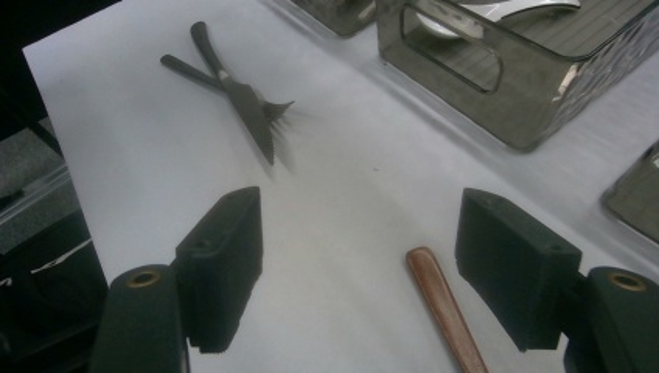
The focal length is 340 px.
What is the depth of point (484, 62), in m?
0.264
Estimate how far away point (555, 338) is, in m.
0.072
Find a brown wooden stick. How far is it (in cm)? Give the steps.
Position in the image: (432, 285)
Edge pixels: (435, 317), (458, 307)
Size in pixels = sqrt((458 - 435)^2 + (317 - 307)^2) = 25 px
Physical size: about 1.3 cm
Distance from the camera = focal length * physical size / size in pixels = 340 * 1.3 / 25 = 17.7 cm
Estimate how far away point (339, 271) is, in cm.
20.3
